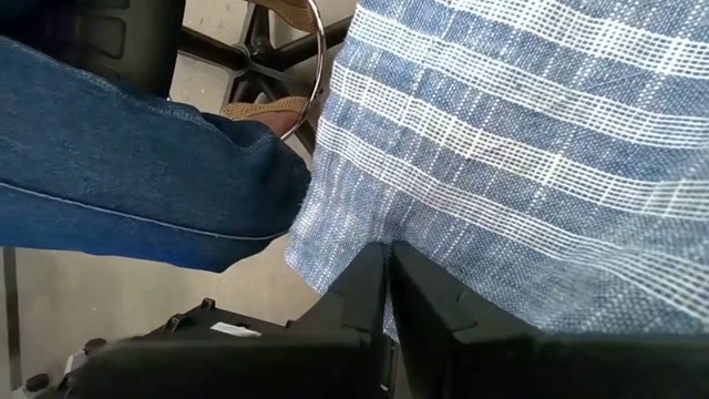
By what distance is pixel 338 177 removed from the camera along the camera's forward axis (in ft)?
0.425

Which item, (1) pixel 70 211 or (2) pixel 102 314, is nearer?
(1) pixel 70 211

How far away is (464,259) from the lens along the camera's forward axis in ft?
0.349

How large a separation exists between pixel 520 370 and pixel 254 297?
4.175 ft

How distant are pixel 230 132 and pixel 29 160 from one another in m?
0.164

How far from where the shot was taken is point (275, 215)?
38.7cm

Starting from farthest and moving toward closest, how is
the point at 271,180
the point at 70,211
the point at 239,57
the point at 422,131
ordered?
the point at 239,57
the point at 271,180
the point at 70,211
the point at 422,131

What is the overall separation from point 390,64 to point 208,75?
0.997 metres

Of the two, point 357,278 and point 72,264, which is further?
point 72,264

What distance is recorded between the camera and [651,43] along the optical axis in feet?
0.277

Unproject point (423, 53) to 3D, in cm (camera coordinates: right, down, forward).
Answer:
(2.1, -4.5, 11.0)

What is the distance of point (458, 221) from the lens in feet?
0.353

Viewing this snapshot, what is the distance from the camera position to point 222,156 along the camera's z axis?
344mm

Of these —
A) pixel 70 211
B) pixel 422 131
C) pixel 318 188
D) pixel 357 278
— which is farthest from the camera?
pixel 70 211

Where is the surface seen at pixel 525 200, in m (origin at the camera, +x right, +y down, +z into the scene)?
(0.047, 0.000, 0.098)

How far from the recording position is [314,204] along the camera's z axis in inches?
5.41

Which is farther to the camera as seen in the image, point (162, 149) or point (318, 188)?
point (162, 149)

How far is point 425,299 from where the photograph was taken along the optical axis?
0.232 feet

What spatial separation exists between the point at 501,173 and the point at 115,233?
33.7 cm

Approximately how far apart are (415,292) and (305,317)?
26mm

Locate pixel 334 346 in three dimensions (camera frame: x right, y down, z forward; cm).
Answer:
(-0.2, 1.4, 3.4)

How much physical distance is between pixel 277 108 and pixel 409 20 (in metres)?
0.733

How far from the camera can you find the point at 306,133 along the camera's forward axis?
91.4cm
